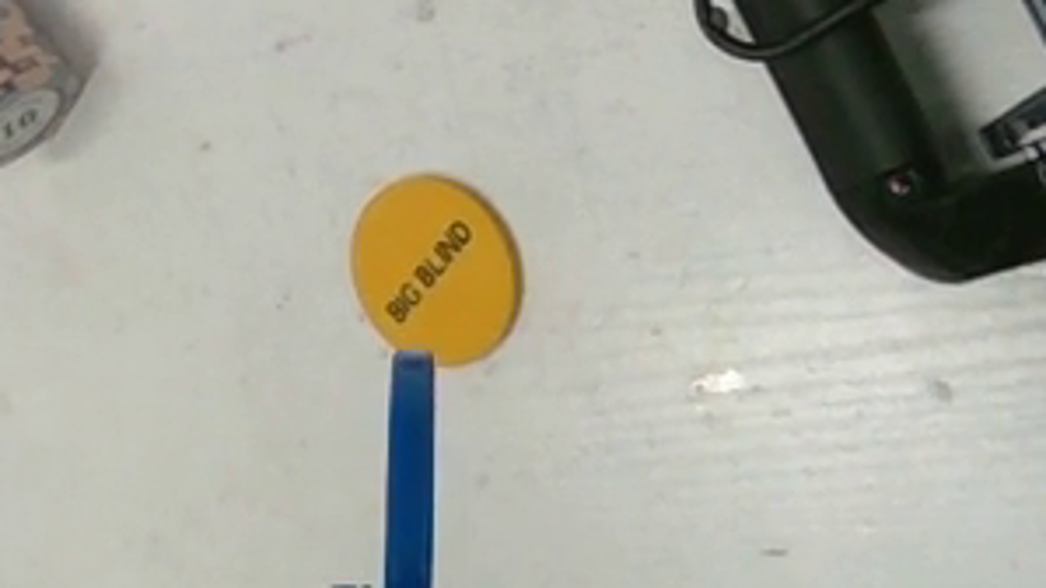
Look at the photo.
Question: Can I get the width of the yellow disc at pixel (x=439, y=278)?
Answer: Around 0.048 m.

